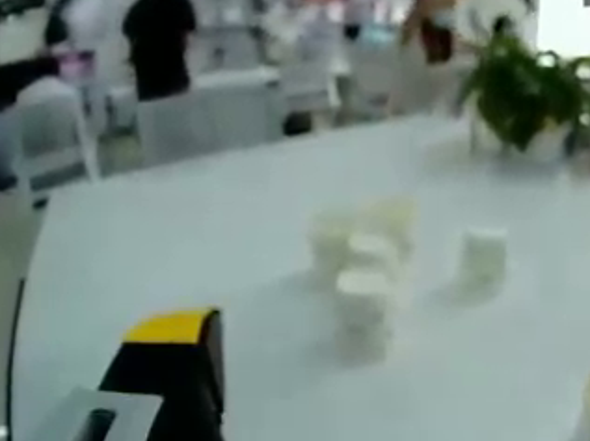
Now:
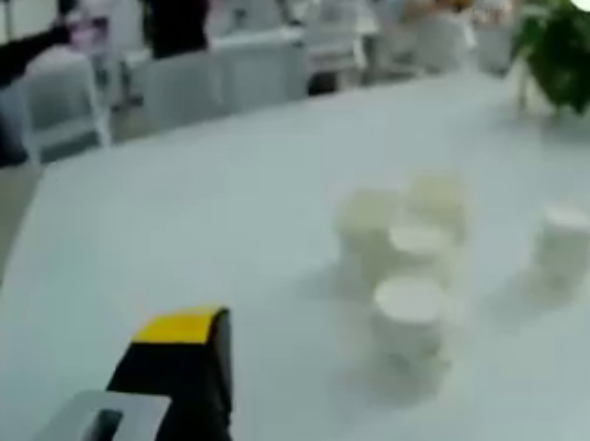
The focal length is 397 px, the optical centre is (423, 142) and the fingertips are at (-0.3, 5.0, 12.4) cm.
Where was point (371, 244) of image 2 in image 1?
[336, 250]
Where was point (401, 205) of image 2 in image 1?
[360, 219]
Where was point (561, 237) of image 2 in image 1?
[482, 246]
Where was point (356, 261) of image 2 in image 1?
[324, 266]
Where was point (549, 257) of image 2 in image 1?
[475, 262]
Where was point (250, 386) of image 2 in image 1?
[239, 381]
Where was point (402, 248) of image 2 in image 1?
[360, 250]
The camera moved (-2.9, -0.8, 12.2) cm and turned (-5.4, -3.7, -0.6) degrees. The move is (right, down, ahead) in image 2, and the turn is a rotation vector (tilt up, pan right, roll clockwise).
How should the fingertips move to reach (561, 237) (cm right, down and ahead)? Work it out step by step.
In image 1: (482, 246)
Lens distortion: too large to triangulate
Depth by eye ≈ 33.5 cm
Right of the camera ≈ 12.4 cm
Down from the camera ≈ 8.5 cm
From the fingertips = (right, down, depth) - fingertips = (12.4, 8.5, 33.5) - (-0.3, 5.0, 12.4) = (12.7, 3.5, 21.1) cm
Between the fingers? no
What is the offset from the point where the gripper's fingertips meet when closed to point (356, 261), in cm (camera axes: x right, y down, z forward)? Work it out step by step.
In image 1: (324, 266)
Lens distortion: too large to triangulate
Depth by eye ≈ 36.3 cm
Right of the camera ≈ -6.4 cm
Down from the camera ≈ 11.4 cm
From the fingertips = (right, down, depth) - fingertips = (-6.4, 11.4, 36.3) - (-0.3, 5.0, 12.4) = (-6.1, 6.4, 23.9) cm
Between the fingers? no
